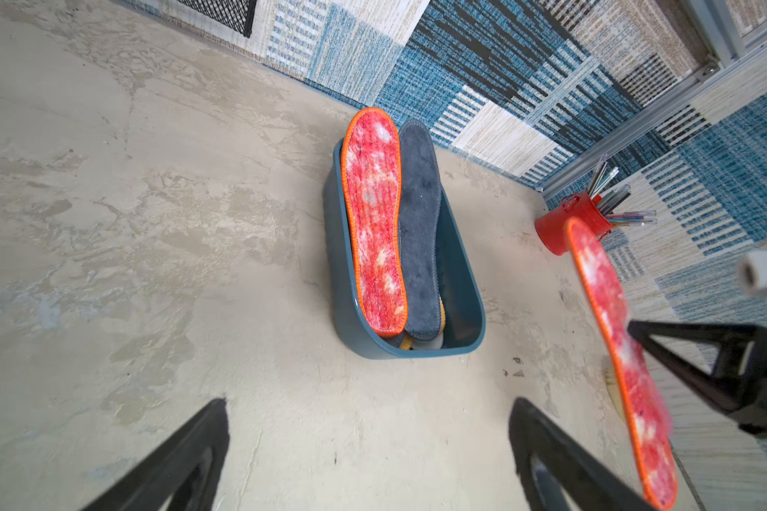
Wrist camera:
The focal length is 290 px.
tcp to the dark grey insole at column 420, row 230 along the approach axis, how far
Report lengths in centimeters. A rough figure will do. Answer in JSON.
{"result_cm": 26}
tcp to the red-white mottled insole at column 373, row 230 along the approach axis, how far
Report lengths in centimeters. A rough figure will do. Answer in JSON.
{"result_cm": 21}
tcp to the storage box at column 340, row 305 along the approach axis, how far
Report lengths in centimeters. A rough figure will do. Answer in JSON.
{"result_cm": 15}
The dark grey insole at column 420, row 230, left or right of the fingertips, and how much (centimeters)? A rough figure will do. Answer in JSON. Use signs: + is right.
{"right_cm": 6}
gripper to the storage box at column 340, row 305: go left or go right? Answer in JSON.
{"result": "left"}
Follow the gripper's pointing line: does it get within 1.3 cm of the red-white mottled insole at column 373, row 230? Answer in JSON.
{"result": false}
